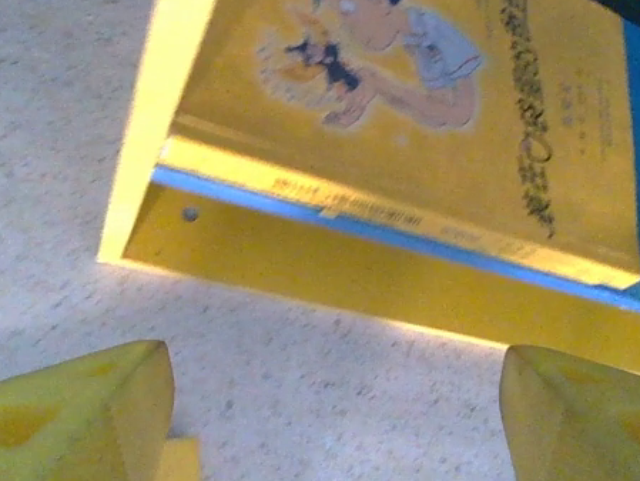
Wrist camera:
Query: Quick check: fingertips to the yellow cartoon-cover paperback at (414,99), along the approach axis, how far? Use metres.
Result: 0.15
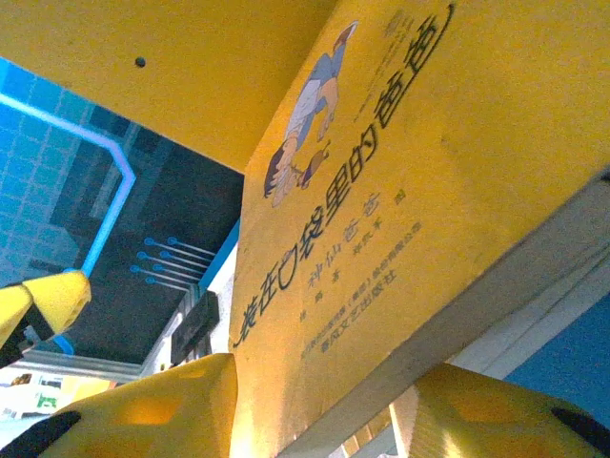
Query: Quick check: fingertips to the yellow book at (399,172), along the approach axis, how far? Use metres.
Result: 0.02
